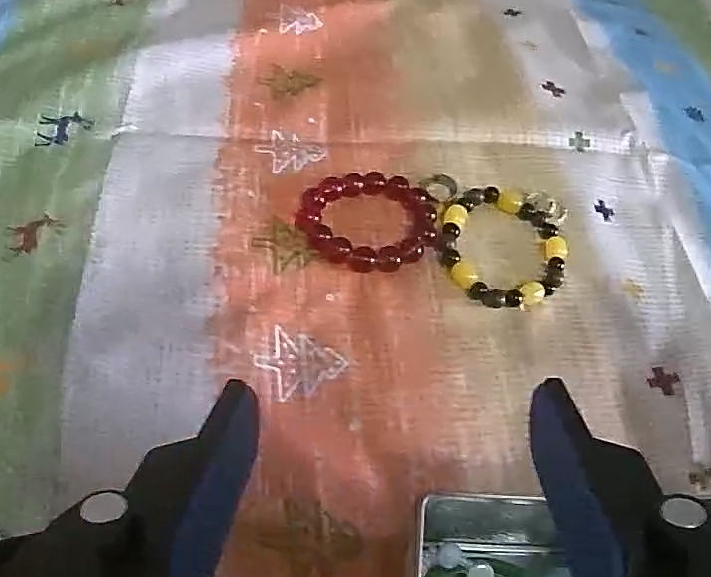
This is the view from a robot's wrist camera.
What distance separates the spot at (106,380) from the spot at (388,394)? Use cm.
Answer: Straight line: 12.8 cm.
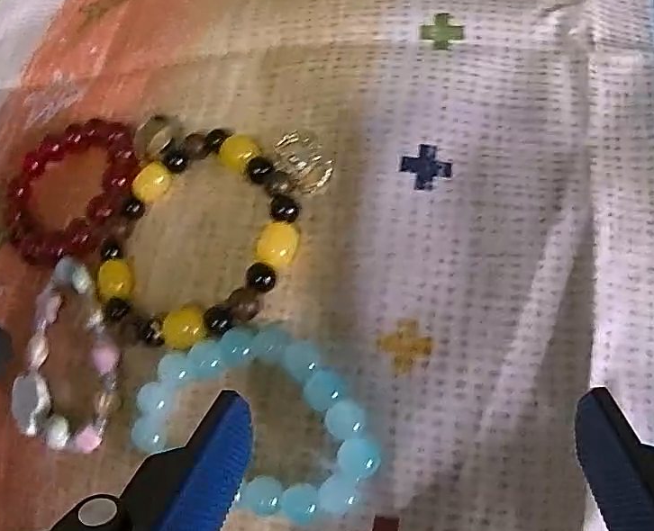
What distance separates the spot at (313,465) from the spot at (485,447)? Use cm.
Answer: Straight line: 4.9 cm.
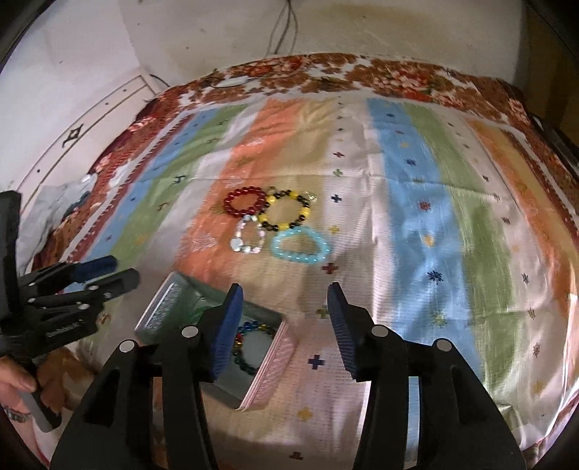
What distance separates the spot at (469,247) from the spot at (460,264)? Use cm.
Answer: Straight line: 4.0 cm.
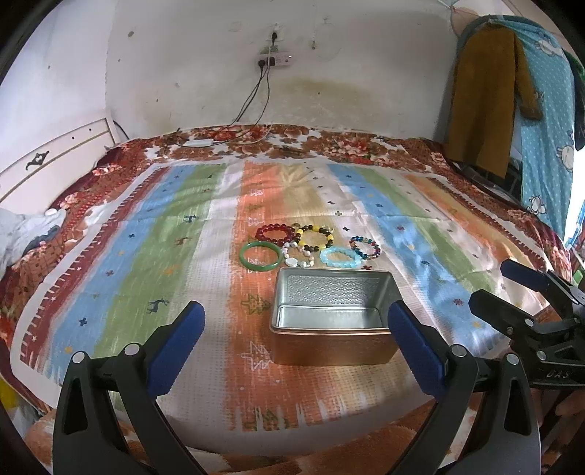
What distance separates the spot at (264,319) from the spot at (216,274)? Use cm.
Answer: Straight line: 11.0 cm.
